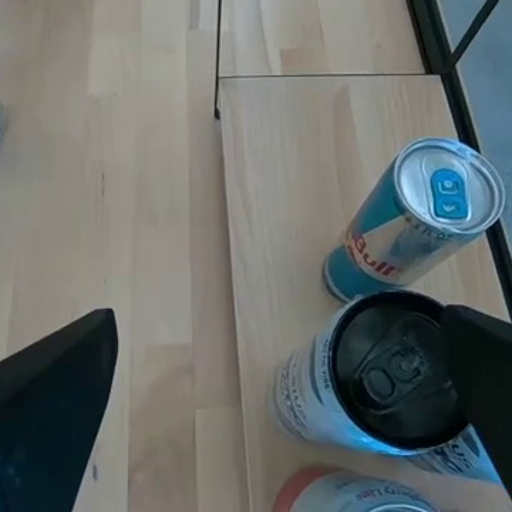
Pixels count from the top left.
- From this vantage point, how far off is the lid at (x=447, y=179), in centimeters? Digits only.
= 21.5
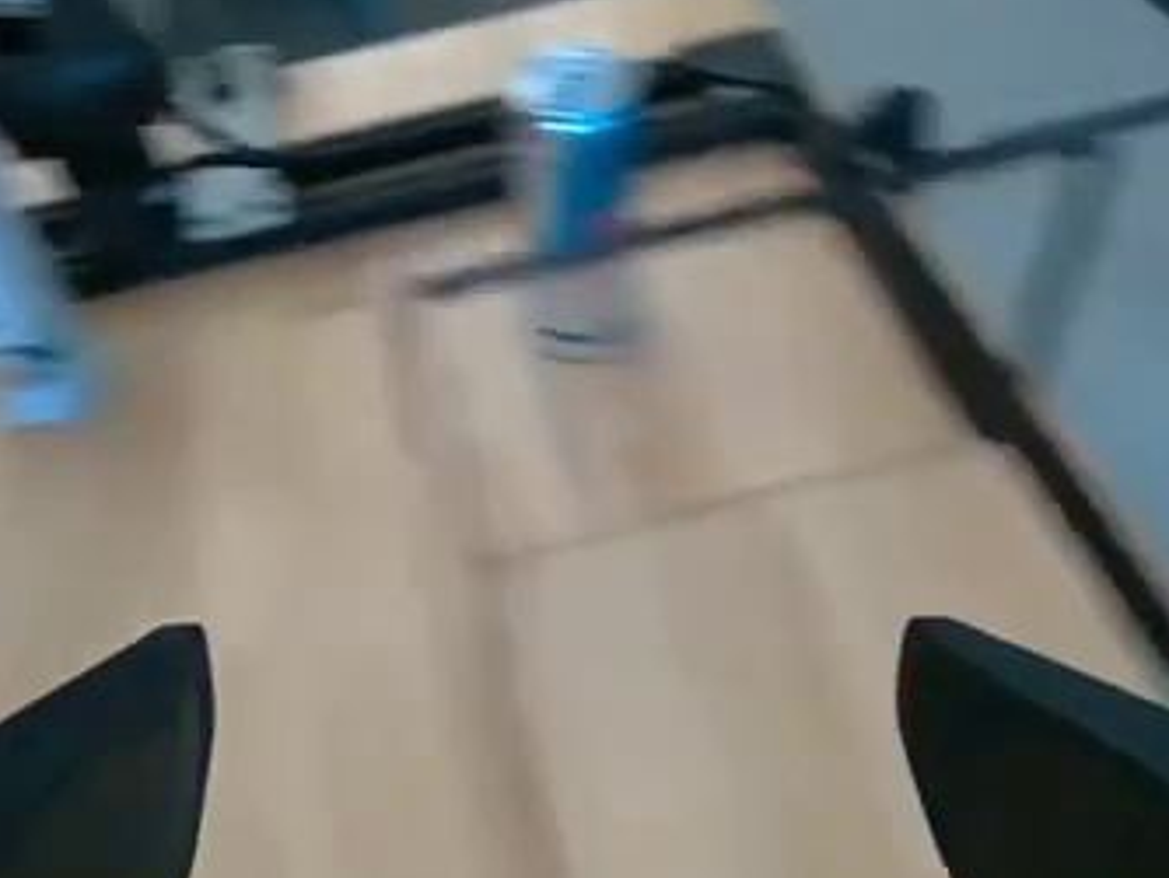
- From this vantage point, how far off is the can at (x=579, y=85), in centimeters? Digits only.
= 45.4
